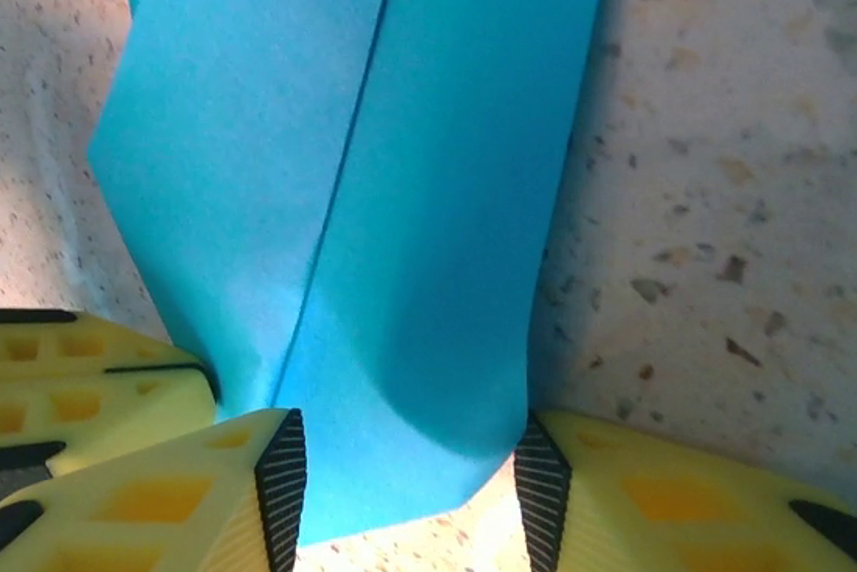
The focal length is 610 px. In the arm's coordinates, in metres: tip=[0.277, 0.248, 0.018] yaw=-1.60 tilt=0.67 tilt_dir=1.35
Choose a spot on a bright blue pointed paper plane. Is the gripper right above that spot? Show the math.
Bright blue pointed paper plane: pixel (327, 150)
Where the gripper would land: (438, 413)
Offset right in the picture ≈ -0.023 m
Offset up in the picture ≈ 0.040 m
Picture right, in the arm's axes = (cos(yaw), sin(yaw)) = (cos(-1.60), sin(-1.60)) = (-0.029, -1.000)
Picture up, in the arm's axes = (-sin(yaw), cos(yaw)) = (1.000, -0.029)
Move = offset right × picture right + offset up × picture up = -0.023 × (-0.029, -1.000) + 0.040 × (1.000, -0.029) = (0.041, 0.022) m
Goal = tip + move = (0.277, 0.248) + (0.041, 0.022) = (0.318, 0.270) m
Distance to move = √(0.041² + 0.022²) = 0.047 m
Lined up (within 0.02 m)? 0.047 ≥ 0.02, so no
